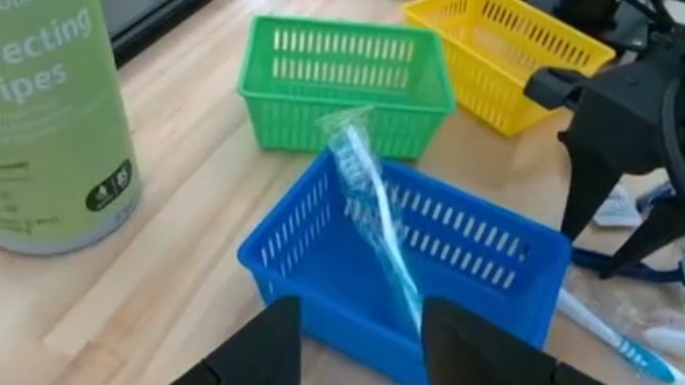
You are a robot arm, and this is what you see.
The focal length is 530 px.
(1) Estimate the distance between the fingertips and the blue basket seen at (477, 252). Report lengths in millimeters.
Solution: ~235 millimeters
(2) If the hand keeps moving straight where it points, how far until the fingertips are level with the wrapped toothbrush seen at (372, 213)? Report lengths in millimeters.
Solution: ~196 millimeters
(3) does the gripper need to shift right to line up with the wrapped toothbrush seen at (372, 213)
(Y/N)
Solution: Y
